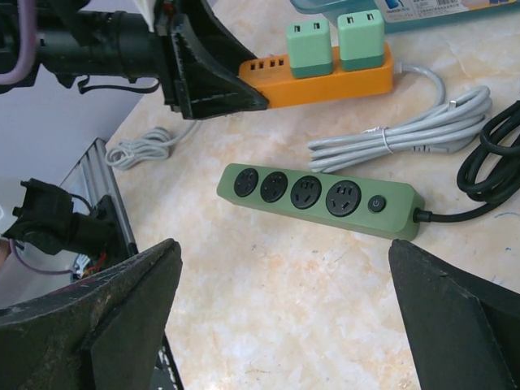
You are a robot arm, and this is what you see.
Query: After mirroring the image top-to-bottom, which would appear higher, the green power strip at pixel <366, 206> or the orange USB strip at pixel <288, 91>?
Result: The green power strip.
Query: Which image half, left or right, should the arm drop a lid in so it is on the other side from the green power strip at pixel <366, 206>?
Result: Left.
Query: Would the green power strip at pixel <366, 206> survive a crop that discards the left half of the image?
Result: Yes.
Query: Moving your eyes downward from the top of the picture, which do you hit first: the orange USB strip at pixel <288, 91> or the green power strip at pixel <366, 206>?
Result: The orange USB strip.
